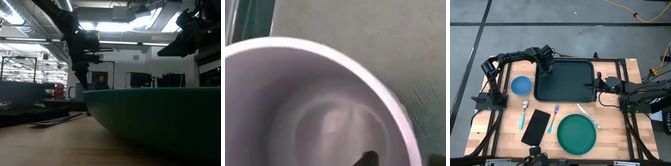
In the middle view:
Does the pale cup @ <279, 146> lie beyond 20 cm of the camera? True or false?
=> false
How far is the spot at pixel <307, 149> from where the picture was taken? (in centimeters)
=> approx. 17.7 cm
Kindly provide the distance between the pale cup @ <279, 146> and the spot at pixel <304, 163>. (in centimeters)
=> approx. 1.7 cm
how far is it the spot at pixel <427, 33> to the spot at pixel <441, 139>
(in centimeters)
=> approx. 5.8 cm
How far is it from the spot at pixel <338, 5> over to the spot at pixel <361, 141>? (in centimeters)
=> approx. 7.8 cm
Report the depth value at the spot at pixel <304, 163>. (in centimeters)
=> approx. 17.6 cm
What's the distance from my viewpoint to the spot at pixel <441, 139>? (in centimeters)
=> approx. 17.1 cm
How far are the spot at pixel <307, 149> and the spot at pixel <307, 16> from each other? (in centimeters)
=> approx. 7.6 cm
